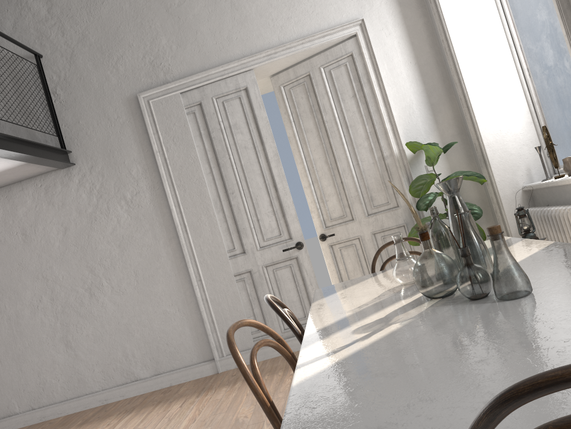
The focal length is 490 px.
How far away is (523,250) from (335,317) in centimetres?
89

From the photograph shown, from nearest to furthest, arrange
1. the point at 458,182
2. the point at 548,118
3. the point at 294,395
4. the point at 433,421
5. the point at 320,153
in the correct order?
1. the point at 433,421
2. the point at 294,395
3. the point at 458,182
4. the point at 548,118
5. the point at 320,153

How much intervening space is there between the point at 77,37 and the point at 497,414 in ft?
18.2

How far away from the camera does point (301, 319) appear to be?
16.2 ft

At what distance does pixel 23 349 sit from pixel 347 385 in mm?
5087

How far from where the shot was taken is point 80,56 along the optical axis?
512 cm

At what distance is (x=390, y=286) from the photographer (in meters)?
2.22

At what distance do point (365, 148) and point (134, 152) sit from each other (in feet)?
7.74

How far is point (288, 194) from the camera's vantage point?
4.94 m

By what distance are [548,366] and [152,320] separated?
460 centimetres

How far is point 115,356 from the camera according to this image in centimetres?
508

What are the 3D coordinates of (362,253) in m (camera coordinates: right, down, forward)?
(0.80, 0.36, 5.11)

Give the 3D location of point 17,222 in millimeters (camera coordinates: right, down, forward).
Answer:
(-2816, 34, 5187)

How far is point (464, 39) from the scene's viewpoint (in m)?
4.40

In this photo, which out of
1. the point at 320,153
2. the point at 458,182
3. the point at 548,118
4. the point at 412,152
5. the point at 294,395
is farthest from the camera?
the point at 320,153

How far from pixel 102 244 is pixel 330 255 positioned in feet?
7.79

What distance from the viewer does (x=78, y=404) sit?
509cm

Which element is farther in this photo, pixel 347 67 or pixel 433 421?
pixel 347 67

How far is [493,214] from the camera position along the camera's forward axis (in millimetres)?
4696

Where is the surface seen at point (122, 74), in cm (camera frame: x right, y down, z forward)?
(-168, -148, 508)

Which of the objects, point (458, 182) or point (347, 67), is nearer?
point (458, 182)

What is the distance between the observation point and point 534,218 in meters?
4.02

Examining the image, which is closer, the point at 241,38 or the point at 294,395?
the point at 294,395
